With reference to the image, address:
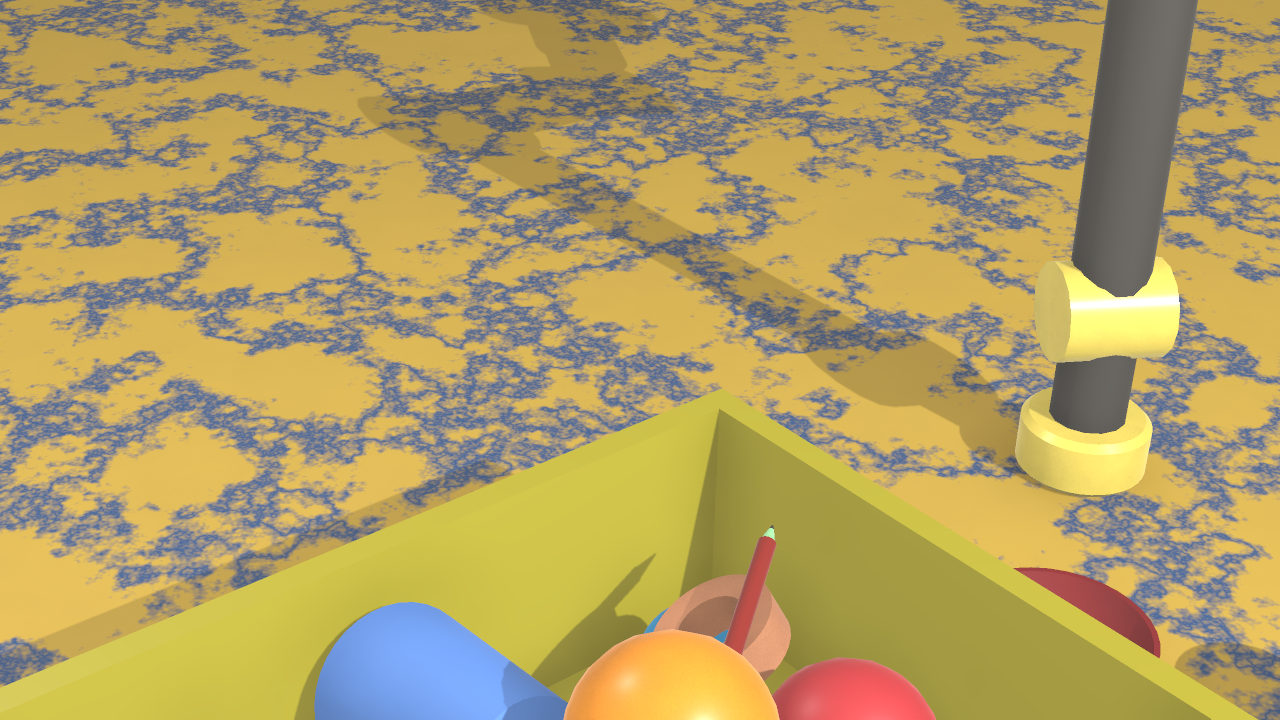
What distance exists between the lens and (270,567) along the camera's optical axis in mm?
889

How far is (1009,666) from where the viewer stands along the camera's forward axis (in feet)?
2.289

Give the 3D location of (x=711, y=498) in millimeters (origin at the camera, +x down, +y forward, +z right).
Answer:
(68, 827, 35)

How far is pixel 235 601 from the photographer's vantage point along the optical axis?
672 millimetres

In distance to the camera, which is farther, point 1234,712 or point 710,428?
point 710,428

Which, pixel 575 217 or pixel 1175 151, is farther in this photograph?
pixel 1175 151

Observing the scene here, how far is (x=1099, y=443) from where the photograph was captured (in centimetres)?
93.9

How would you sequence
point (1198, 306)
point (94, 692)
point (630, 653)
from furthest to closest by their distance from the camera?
point (1198, 306) > point (94, 692) > point (630, 653)

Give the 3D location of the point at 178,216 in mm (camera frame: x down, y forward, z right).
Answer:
(-106, 1259, -342)

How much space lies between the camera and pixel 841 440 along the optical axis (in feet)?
3.293

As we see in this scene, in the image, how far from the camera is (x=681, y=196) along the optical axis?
1.302 metres

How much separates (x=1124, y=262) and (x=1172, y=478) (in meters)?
0.150

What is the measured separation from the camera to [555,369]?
107.1 cm

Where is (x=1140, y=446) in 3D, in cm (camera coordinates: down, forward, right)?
(4.8, 94.5, 27.9)

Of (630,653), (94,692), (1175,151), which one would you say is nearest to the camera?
(630,653)

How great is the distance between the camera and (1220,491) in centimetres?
96.2

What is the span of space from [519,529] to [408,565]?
57mm

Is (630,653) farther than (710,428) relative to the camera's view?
No

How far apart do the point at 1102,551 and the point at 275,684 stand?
1.489 ft

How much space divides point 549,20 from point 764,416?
94.3 centimetres

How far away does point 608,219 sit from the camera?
1265 millimetres

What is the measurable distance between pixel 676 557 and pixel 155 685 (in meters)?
0.270

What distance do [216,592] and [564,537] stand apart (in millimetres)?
212
